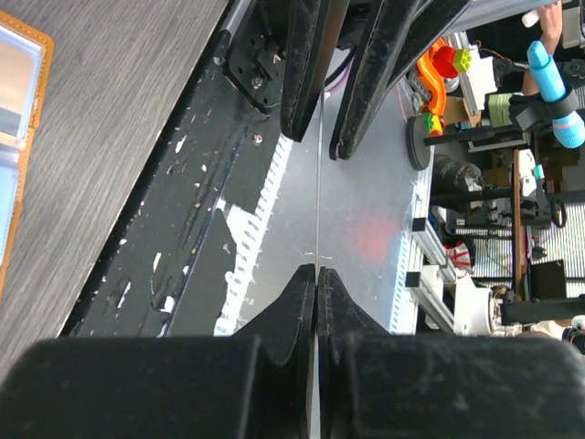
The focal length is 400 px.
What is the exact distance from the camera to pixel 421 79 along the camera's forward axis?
788 millimetres

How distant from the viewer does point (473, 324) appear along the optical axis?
862mm

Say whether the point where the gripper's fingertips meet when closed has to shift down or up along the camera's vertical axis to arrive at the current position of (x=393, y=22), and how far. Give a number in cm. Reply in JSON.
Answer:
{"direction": "up", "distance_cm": 6.5}

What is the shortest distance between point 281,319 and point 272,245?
0.316m

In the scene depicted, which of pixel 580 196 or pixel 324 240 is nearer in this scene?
pixel 324 240

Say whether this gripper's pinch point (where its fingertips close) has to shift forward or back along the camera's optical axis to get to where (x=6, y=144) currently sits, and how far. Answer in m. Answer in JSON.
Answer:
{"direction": "forward", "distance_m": 0.069}

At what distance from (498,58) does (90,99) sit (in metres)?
1.362

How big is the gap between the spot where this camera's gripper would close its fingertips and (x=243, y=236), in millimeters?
226

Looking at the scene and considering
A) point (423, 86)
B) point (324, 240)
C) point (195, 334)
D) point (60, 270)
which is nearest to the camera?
point (60, 270)

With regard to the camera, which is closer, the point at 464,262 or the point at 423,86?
the point at 423,86

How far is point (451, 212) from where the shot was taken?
371.1 cm

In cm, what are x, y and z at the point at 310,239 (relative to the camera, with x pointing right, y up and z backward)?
(2.2, -2.3, -46.2)

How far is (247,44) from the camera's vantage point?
38.1cm

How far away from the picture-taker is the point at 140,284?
0.284m

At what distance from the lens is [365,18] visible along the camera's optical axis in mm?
332

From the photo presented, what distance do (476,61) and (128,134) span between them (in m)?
1.297

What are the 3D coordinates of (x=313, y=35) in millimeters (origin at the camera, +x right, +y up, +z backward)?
(5, 45, -96)

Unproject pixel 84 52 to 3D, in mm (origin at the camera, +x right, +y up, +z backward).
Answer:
(-134, 108, -264)

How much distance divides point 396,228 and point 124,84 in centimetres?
51.4

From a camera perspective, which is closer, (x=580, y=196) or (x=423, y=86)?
(x=423, y=86)

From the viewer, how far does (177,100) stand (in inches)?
13.02

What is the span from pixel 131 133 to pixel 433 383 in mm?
296

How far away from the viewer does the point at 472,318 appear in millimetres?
867

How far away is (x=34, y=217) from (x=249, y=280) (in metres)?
0.183

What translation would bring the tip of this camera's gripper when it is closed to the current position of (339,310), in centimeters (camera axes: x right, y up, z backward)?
(0.3, -0.3, 5.7)

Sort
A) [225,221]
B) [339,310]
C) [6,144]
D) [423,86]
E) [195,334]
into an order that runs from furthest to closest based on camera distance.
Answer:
[423,86], [225,221], [195,334], [6,144], [339,310]

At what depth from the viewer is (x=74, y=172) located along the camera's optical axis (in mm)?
254
